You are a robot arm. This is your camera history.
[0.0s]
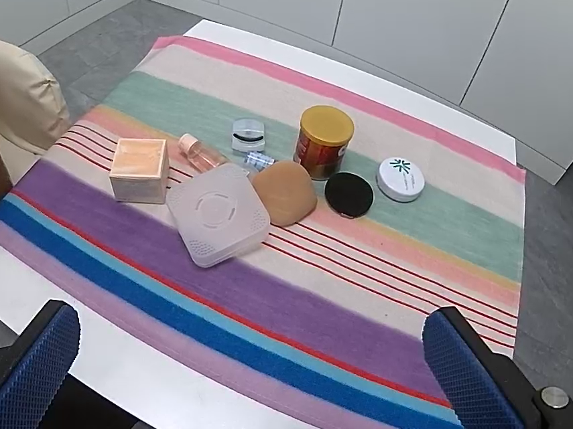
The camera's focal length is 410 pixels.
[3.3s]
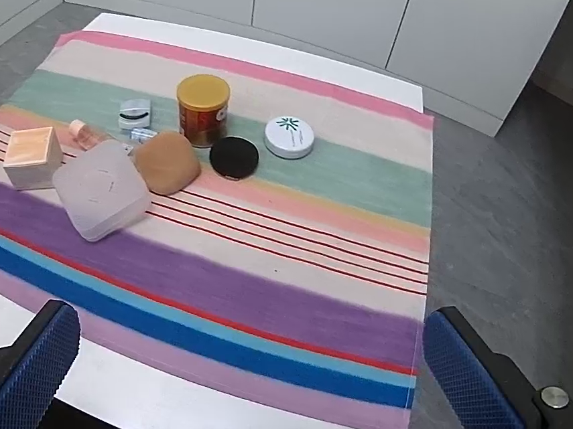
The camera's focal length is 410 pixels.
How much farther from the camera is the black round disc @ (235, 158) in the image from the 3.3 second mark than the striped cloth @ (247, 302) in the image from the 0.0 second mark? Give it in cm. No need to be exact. 9cm
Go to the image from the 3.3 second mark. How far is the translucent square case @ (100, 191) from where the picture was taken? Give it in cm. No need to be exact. 37cm
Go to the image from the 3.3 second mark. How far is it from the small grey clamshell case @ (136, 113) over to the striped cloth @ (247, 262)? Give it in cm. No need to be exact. 22cm
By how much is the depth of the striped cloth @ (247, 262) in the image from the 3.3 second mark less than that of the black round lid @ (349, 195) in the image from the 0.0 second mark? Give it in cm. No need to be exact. 6cm
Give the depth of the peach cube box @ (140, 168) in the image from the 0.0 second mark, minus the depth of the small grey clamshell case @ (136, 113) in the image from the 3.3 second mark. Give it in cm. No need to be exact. -8cm
